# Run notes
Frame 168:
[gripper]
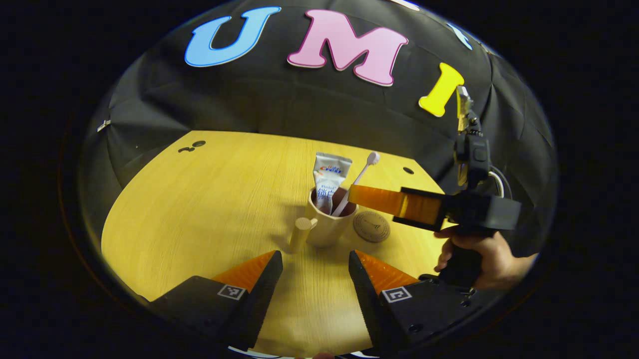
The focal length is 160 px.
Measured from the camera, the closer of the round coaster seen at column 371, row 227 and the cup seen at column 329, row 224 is the cup.
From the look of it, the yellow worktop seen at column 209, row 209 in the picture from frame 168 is 259 mm from the camera.
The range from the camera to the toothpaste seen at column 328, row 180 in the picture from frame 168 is 233 mm.
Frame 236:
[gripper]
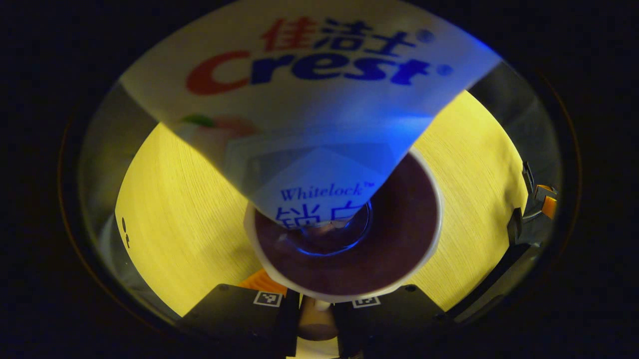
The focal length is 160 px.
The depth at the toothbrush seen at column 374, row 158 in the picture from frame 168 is 224 mm.
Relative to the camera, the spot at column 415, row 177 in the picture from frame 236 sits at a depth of 71 mm.
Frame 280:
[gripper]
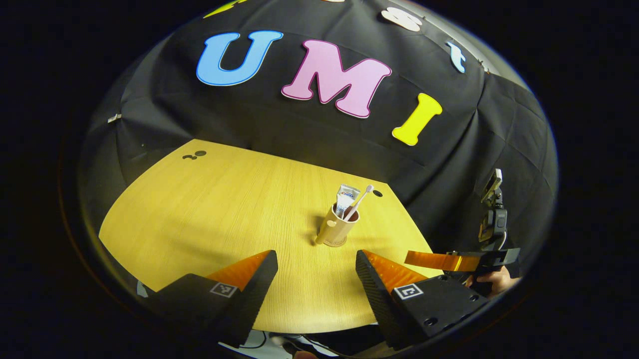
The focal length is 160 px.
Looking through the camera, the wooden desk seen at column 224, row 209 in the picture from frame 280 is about 372 mm away.
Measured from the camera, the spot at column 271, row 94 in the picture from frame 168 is 432 mm away.
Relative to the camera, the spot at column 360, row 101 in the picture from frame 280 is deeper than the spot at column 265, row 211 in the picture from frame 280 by 102 mm.
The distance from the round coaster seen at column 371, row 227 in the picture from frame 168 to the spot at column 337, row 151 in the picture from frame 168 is 340 mm.
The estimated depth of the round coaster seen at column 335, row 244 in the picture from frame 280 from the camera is 401 mm.
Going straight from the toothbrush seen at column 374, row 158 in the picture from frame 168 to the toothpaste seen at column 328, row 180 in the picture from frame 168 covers 78 mm.
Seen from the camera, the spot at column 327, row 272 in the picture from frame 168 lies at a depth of 220 mm.
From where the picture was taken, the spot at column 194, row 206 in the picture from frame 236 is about 168 mm away.
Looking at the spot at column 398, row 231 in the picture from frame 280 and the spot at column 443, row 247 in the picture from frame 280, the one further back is the spot at column 443, row 247 in the picture from frame 280.
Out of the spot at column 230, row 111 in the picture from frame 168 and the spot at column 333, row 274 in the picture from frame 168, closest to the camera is the spot at column 333, row 274 in the picture from frame 168.
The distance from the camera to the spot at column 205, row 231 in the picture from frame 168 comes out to 222 mm.
